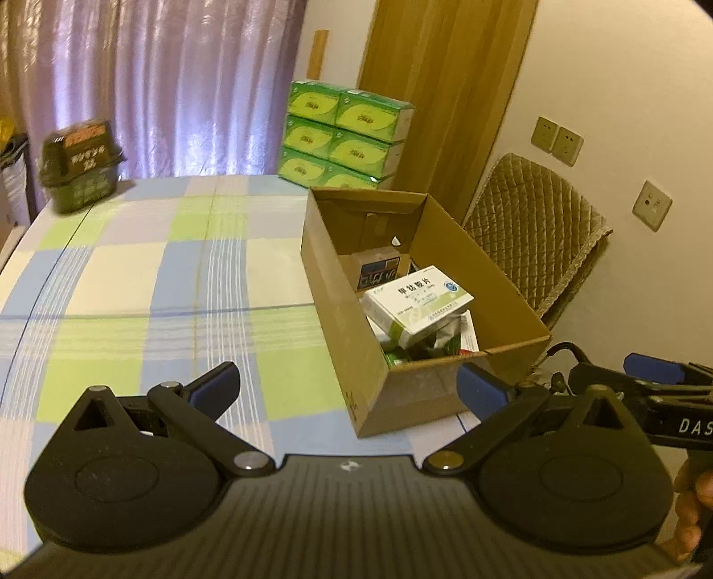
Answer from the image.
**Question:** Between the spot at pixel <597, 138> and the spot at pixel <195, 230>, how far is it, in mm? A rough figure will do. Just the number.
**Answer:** 958

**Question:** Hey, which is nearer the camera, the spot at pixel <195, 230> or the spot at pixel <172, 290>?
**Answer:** spot at pixel <172, 290>

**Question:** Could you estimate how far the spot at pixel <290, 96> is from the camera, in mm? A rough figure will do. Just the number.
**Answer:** 665

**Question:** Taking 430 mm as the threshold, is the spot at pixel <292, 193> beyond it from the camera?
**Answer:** yes

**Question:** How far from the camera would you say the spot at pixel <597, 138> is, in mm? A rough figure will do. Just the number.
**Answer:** 611

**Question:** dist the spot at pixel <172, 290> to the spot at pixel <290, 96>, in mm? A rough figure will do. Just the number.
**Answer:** 507

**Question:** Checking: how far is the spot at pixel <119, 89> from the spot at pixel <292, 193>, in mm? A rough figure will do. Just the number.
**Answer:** 1159

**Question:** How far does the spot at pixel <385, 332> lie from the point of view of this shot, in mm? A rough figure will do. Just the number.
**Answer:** 344

